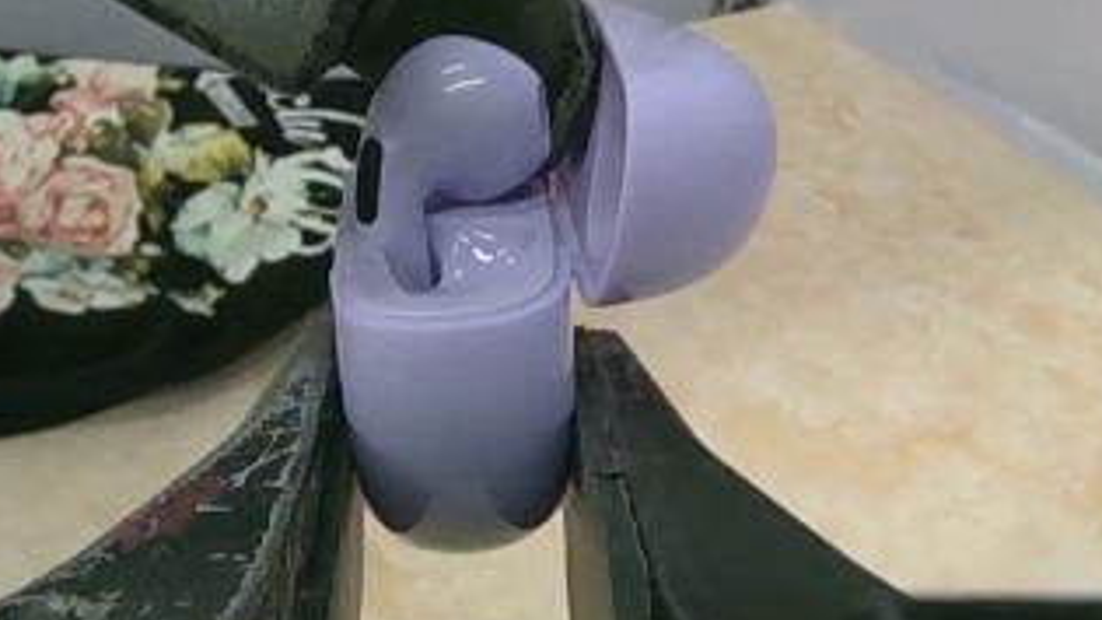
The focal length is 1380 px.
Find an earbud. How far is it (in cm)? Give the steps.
Location: (460, 113)
Edges: (363, 233), (518, 62)
Apparent size = sqrt((518 - 363)^2 + (233 - 62)^2) = 231 px
Physical size: about 2.0 cm
Depth = focal length * physical size / apparent size = 1380 * 2.0 / 231 = 11.9 cm
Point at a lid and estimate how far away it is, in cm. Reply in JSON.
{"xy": [669, 183], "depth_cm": 11.2}
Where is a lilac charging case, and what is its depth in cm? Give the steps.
Location: (449, 369)
Edges: (363, 482), (685, 28)
Apparent size = sqrt((685 - 363)^2 + (482 - 28)^2) = 557 px
Physical size: about 4.8 cm
Depth = focal length * physical size / apparent size = 1380 * 4.8 / 557 = 11.9 cm
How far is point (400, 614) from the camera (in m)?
0.48
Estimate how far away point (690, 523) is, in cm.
9.2
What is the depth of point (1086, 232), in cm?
71.1
